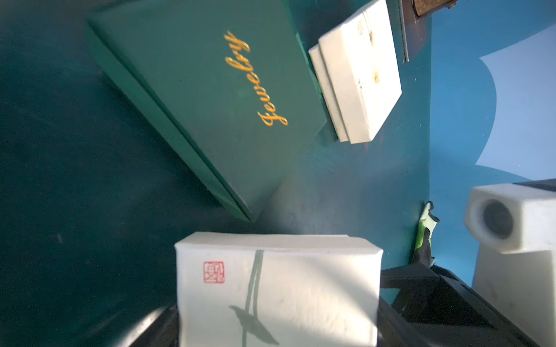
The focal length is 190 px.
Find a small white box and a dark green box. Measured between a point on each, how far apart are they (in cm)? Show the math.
Small white box: at (288, 291), depth ≈ 7.5 cm
Dark green box: at (207, 64), depth ≈ 7.4 cm
Offset across the image ≈ 8.7 cm
Depth offset = 7.5 - 7.4 = 0.1 cm
Total distance = √(offset across the image² + depth offset²) = √(8.7² + 0.1²) = 8.7 cm
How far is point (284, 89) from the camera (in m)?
0.101
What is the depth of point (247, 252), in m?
0.074
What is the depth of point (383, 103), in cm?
17.9
